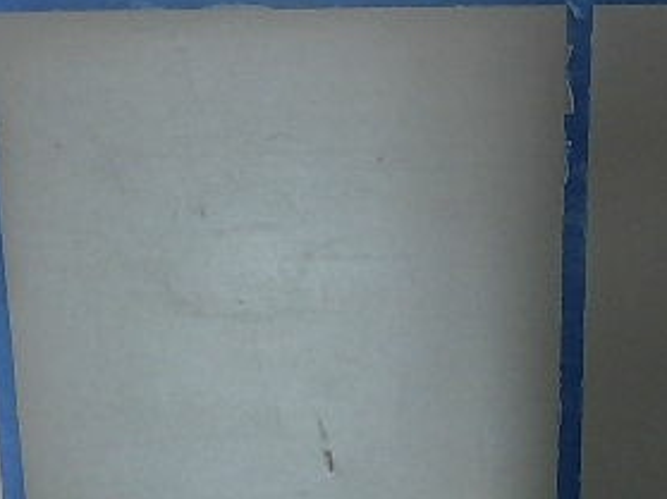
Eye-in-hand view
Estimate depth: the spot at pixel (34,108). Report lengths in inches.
Around 18.0 inches.

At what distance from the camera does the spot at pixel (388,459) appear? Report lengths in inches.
I'd estimate 18.6 inches.

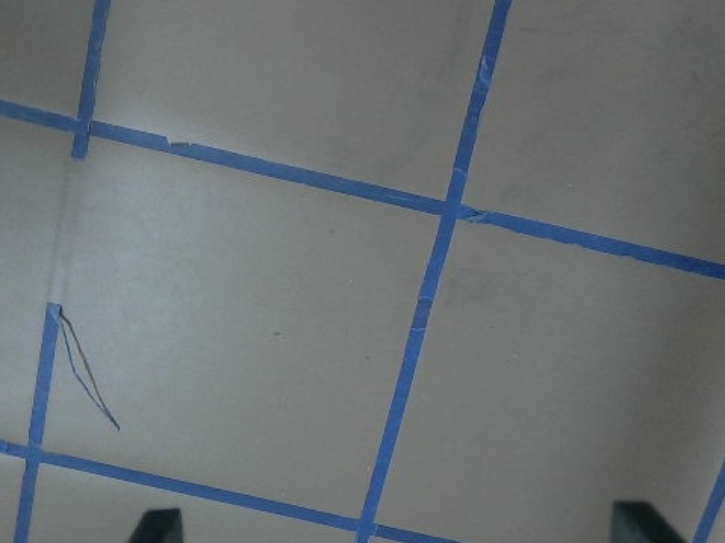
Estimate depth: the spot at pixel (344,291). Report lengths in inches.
Around 18.8 inches.

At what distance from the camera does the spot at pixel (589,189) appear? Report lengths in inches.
I'd estimate 18.2 inches.

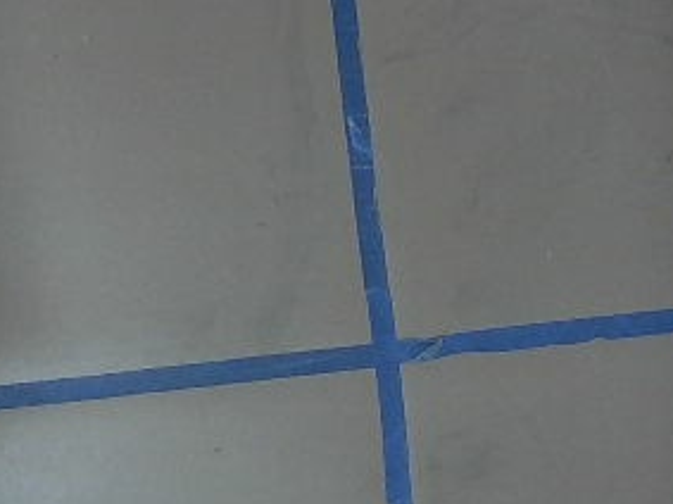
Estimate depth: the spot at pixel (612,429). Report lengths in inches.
Around 18.1 inches.

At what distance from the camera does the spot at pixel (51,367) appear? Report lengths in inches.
I'd estimate 18.0 inches.

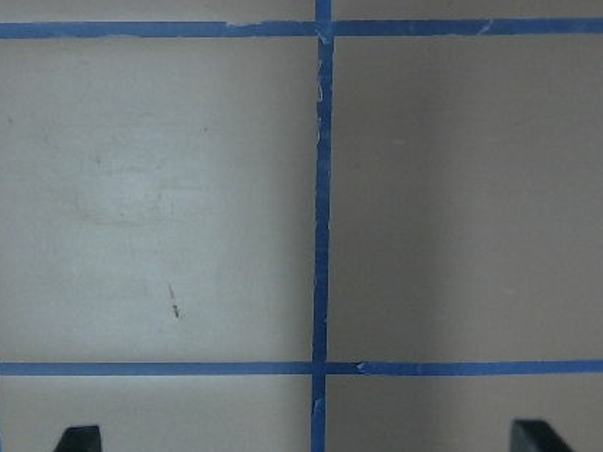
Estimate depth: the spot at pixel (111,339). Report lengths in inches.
Around 18.7 inches.

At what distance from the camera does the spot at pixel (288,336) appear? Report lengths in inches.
I'd estimate 19.0 inches.

